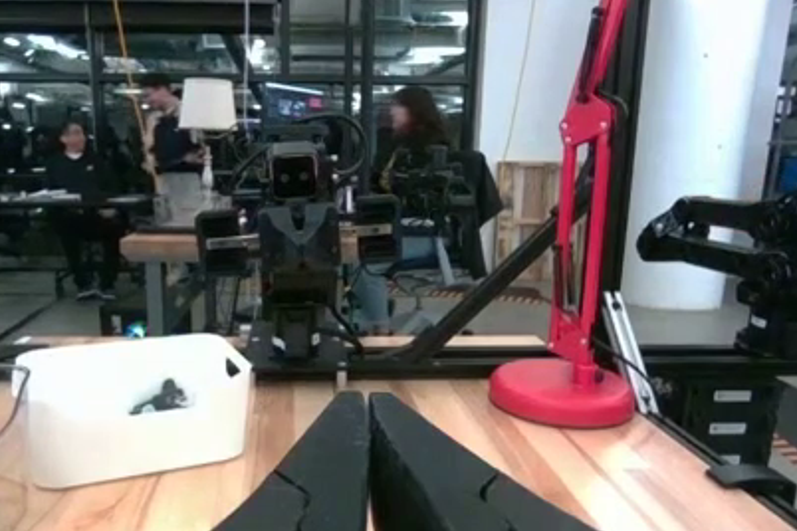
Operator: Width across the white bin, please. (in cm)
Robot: 17.9
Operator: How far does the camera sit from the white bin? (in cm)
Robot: 51.3
